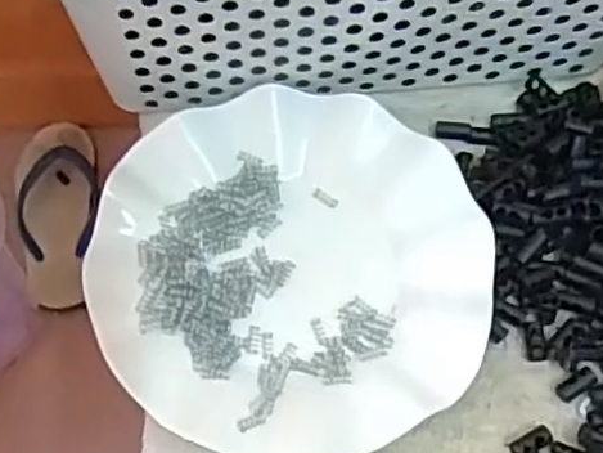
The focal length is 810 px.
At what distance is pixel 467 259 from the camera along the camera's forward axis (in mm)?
380

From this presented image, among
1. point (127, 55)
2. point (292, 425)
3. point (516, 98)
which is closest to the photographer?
point (292, 425)

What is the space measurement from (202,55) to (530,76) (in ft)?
0.575

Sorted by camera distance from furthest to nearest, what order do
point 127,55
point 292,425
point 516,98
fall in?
point 516,98, point 127,55, point 292,425

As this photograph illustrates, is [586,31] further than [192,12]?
Yes

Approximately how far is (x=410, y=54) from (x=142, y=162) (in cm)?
14.5

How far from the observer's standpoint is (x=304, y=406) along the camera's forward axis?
0.354 metres

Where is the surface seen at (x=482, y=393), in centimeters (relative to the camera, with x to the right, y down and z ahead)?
(8.4, 7.7, 37.1)

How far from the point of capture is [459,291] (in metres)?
0.374

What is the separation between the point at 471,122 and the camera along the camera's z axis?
432 millimetres

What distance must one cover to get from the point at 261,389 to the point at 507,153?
171mm

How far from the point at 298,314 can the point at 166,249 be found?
0.232ft

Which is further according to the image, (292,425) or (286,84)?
(286,84)

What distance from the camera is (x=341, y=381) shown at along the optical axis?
0.363 m

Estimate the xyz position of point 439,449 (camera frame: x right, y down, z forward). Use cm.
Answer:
(6.2, 10.0, 35.8)

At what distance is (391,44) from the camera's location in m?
0.394

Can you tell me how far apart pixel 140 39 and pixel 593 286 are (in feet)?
0.785

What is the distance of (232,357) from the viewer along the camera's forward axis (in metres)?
0.367

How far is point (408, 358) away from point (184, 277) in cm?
11.1

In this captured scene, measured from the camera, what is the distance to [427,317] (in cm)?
37.4

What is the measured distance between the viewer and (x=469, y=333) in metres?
0.362

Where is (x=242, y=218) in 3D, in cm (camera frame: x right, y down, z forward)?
(-2.9, -0.4, 39.9)

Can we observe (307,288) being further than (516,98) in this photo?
No
